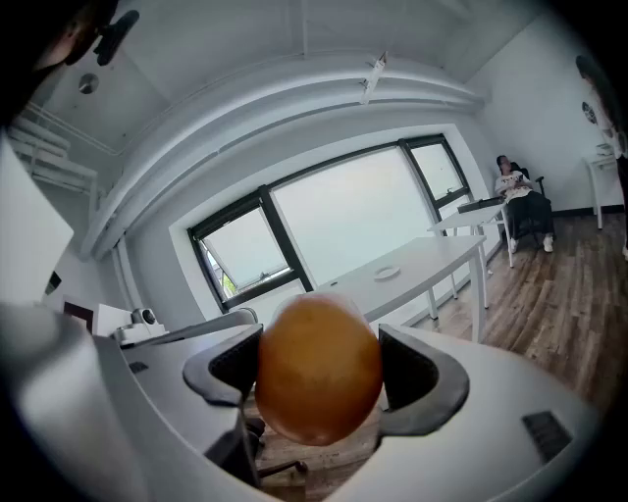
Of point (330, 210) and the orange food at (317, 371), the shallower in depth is the orange food at (317, 371).
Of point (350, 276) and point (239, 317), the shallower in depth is point (239, 317).
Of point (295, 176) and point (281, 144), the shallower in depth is point (281, 144).
